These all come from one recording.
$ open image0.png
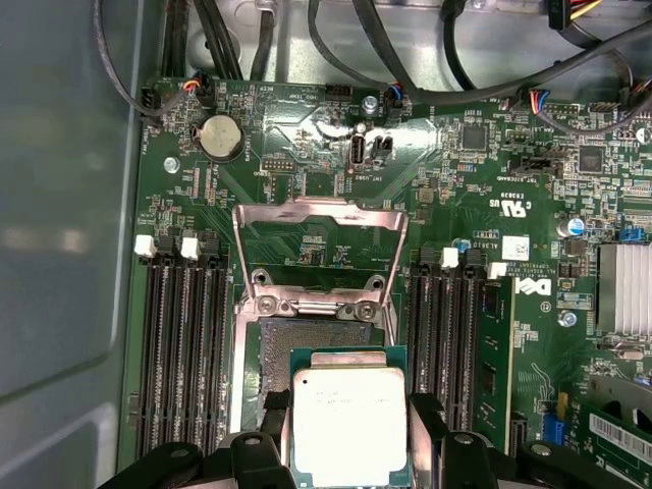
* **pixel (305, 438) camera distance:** 0.14 m
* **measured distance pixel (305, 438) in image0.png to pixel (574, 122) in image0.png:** 0.19 m
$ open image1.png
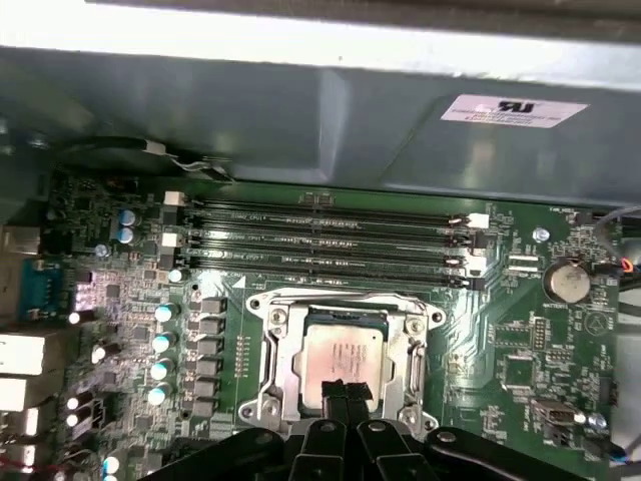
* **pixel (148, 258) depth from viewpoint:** 0.21 m
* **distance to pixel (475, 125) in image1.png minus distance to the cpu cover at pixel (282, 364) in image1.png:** -0.09 m
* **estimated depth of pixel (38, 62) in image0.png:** 0.13 m
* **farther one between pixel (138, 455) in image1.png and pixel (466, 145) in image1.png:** pixel (138, 455) in image1.png
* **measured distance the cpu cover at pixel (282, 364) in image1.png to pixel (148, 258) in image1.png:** 0.09 m
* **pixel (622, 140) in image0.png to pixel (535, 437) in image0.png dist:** 0.15 m
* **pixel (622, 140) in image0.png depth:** 0.20 m
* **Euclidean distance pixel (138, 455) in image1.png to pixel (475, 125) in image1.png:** 0.22 m
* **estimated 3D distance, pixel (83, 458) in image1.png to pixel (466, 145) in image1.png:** 0.22 m
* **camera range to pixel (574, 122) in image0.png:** 0.20 m
